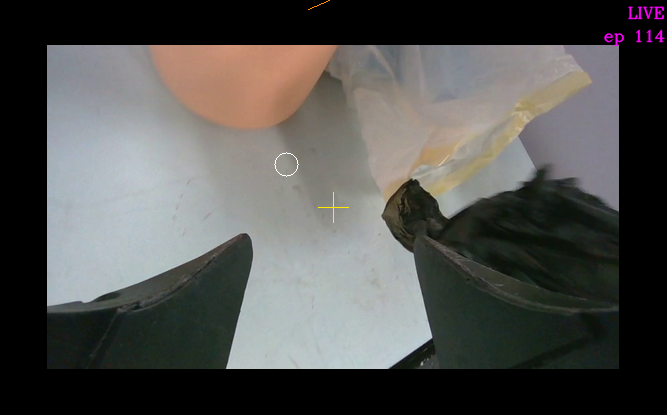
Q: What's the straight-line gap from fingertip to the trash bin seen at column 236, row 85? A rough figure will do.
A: 0.24 m
